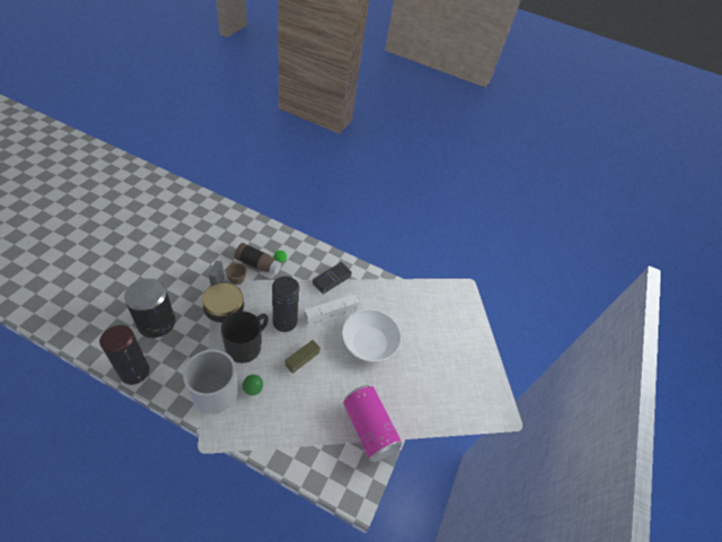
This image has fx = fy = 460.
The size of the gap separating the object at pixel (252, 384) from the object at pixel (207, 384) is 0.9cm.
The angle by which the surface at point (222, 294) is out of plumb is 90°.
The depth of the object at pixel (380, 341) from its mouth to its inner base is 3.1cm.
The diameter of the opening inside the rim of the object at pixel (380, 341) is 12.1cm.
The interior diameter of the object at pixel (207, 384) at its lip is 8.0cm.
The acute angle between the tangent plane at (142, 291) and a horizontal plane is 0°.
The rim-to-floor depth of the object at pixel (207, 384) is 8.1cm.
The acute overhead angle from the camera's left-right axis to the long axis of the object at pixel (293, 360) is 45°.
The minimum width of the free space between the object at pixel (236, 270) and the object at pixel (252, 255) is 1.6cm.
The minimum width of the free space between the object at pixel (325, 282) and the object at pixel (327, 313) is 4.4cm.
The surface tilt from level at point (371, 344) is 0°.
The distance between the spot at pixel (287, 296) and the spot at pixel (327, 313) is 13.6cm.
